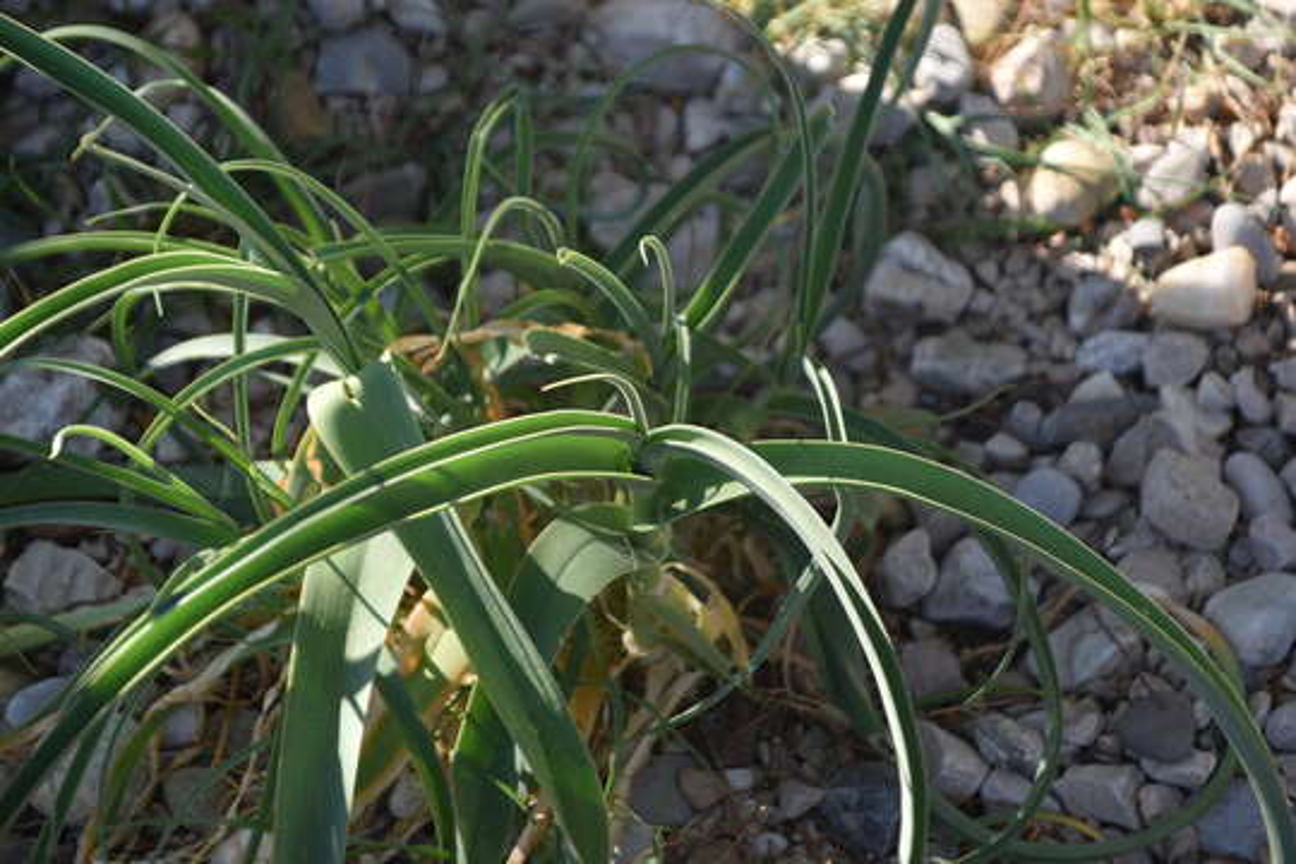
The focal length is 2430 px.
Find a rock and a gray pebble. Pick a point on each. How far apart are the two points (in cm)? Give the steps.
Rock: pixel (966, 363), depth: about 109.5 cm
Gray pebble: pixel (1189, 500), depth: about 102.6 cm
Difference in the image plane: about 10.4 cm
Depth difference = 109.5 - 102.6 = 6.9 cm
Total distance = sqrt(difference in the image plane^2 + depth difference^2) = sqrt(10.4^2 + 6.9^2) = 12.5 cm
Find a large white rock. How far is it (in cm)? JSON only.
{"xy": [1206, 291], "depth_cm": 108.2}
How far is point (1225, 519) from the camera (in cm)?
102.4
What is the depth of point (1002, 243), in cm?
114.3
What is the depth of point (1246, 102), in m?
1.158
